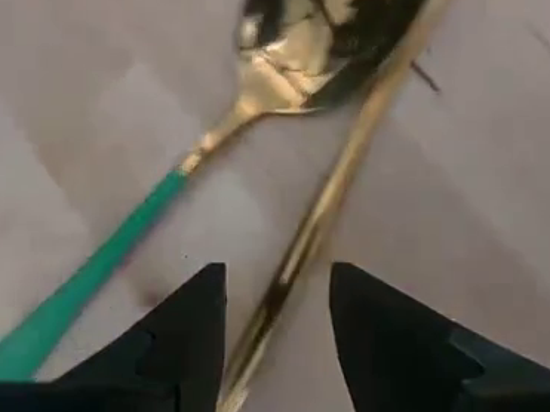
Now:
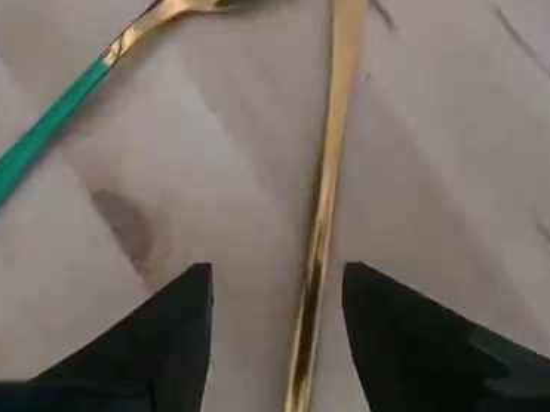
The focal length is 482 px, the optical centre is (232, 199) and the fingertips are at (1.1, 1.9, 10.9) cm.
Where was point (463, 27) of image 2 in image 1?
[519, 80]
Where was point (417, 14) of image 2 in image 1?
[464, 72]
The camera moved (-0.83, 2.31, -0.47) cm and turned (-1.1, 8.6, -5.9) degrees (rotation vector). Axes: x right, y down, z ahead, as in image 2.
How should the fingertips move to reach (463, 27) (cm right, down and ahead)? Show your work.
In image 1: (519, 80)
Lens distortion: small
Without the rotation = (519, 80) rotated by (1.1, -8.6, 5.9) degrees = (440, 104)
Parallax in y = 104 - 27 = 77 px
Pixels from centre = 104 - 199 = -95 px
Depth = (focal length * move down - pixels from centre * move ahead) / parallax = (482 * 2.31 - (-95) * (-0.47)) / 77 = (1113.42 - 44.65) / 77 = 1068.77 / 77 = 13.9 cm
Right of the camera = (x - centre x) * depth / focal length = (463 - 232) * 13.9 / 482 = 6.7 cm
Down from the camera = (y - centre y) * depth / focal length = (27 - 199) * 13.9 / 482 = -5.0 cm
Offset = (right, down, depth) - fingertips = (6.7, -5.0, 13.9) - (1.1, 1.9, 10.9) = (5.6, -6.9, 3.0) cm
Would closing now pinch that exact spot? no
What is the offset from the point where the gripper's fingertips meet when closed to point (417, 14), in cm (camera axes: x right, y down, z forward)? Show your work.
In image 1: (464, 72)
Lens distortion: small
Without the rotation = (464, 72) rotated by (1.1, -8.6, 5.9) degrees = (393, 90)
Parallax in y = 90 - 14 = 76 px
Pixels from centre = 90 - 199 = -109 px
Depth = (focal length * move down - pixels from centre * move ahead) / parallax = (482 * 2.31 - (-109) * (-0.47)) / 76 = (1113.42 - 51.23) / 76 = 1062.19 / 76 = 14.0 cm
Right of the camera = (x - centre x) * depth / focal length = (417 - 232) * 14.0 / 482 = 5.4 cm
Down from the camera = (y - centre y) * depth / focal length = (14 - 199) * 14.0 / 482 = -5.4 cm
Offset = (right, down, depth) - fingertips = (5.4, -5.4, 14.0) - (1.1, 1.9, 10.9) = (4.3, -7.3, 3.1) cm
Would closing now pinch that exact spot? no
